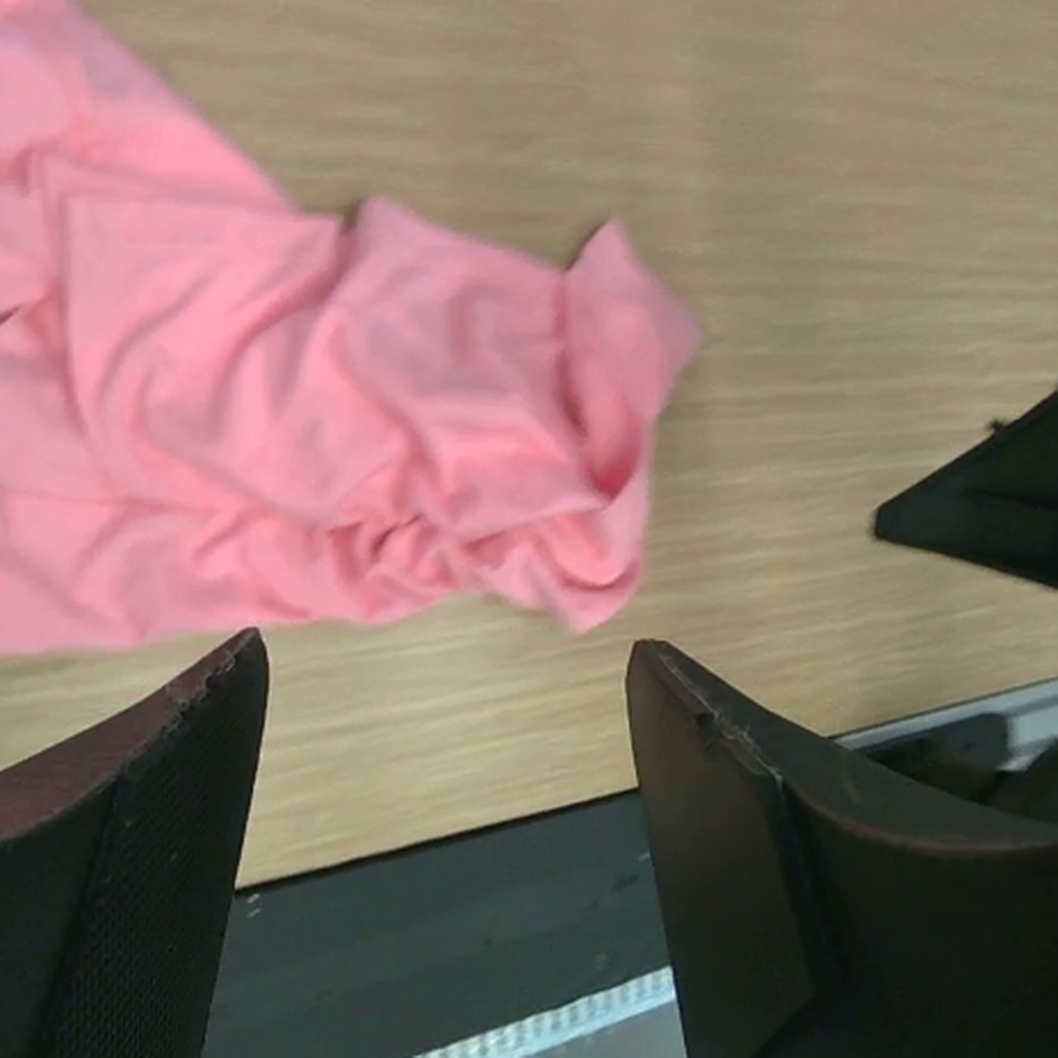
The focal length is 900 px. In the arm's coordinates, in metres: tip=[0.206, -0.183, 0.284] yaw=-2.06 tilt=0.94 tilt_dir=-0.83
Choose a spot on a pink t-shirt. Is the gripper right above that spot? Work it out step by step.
Pink t-shirt: at (247, 388)
Spot straight below the gripper: (201, 589)
Error right in the image: about 0.014 m
Error up in the image: about 0.084 m
Image right, in the arm's axes = (cos(yaw), sin(yaw)) = (cos(-2.06), sin(-2.06)) = (-0.470, -0.883)
Image up, in the arm's axes = (-sin(yaw), cos(yaw)) = (0.883, -0.470)
Move = error right * image right + error up * image up = 0.014 * (-0.470, -0.883) + 0.084 * (0.883, -0.470) = (0.068, -0.052) m
New position = tip + move = (0.206, -0.183) + (0.068, -0.052) = (0.274, -0.235) m
Length of the move = sqrt(0.068^2 + (-0.052)^2) = 0.086 m
Lined up (within 0.02 m)? 0.086 >= 0.02, so no
